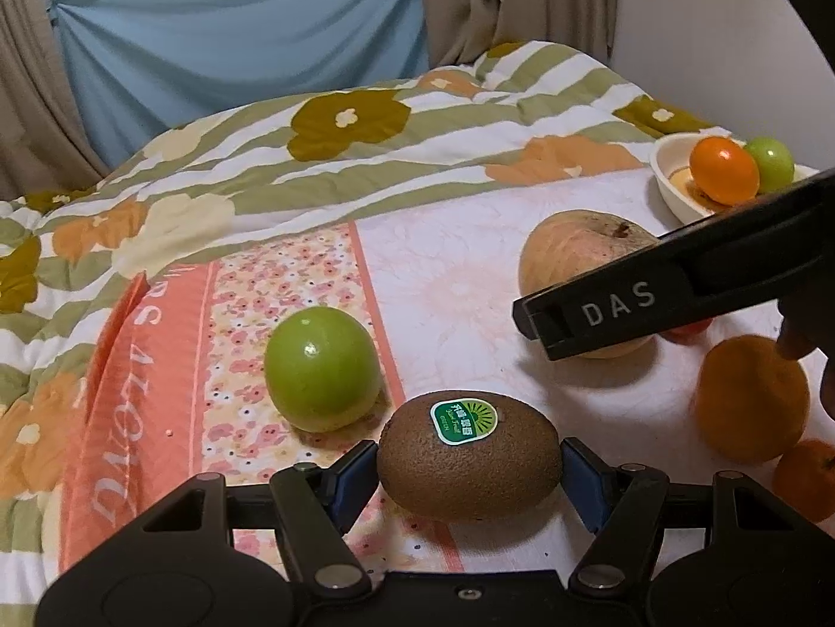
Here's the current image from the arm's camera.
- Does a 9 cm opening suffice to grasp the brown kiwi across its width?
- Yep
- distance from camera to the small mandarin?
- 14.1 cm
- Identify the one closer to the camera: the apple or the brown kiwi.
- The brown kiwi
